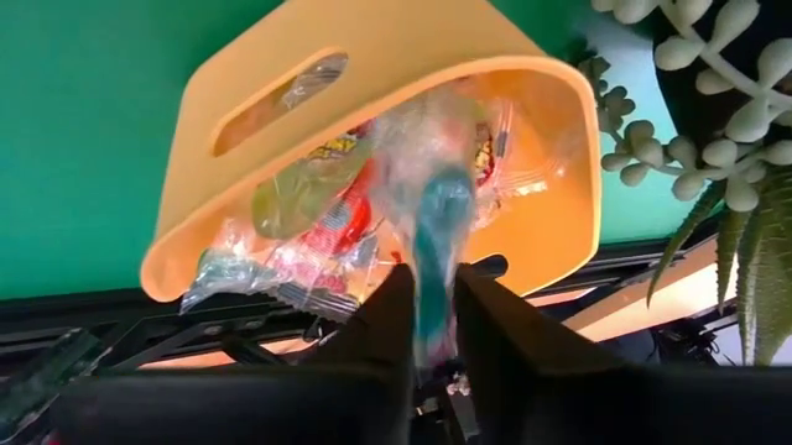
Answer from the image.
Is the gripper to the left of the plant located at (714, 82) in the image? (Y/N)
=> Y
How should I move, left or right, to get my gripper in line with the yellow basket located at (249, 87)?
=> Left
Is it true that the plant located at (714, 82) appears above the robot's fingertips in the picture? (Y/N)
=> Y
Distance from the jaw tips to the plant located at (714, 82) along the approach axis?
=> 1.3 cm
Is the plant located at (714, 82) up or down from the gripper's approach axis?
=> Up
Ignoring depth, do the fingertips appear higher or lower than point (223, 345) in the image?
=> Higher
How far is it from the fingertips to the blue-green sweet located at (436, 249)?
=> 1.6 cm
